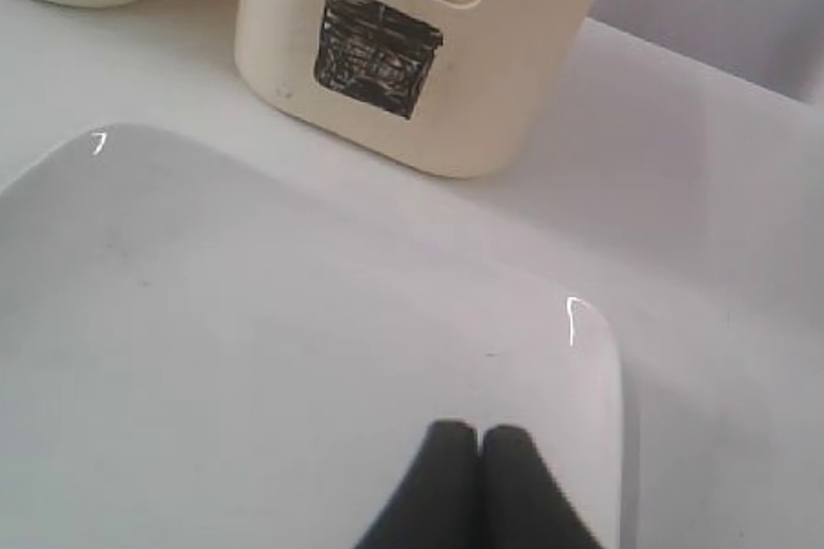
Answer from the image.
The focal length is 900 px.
Required end-effector translation to the square bin seen at (427, 11)? left 2.0 centimeters, then up 3.0 centimeters, then forward 31.6 centimeters
from the fingertips, is the plate seen at (175, 393) under 9 centimeters away no
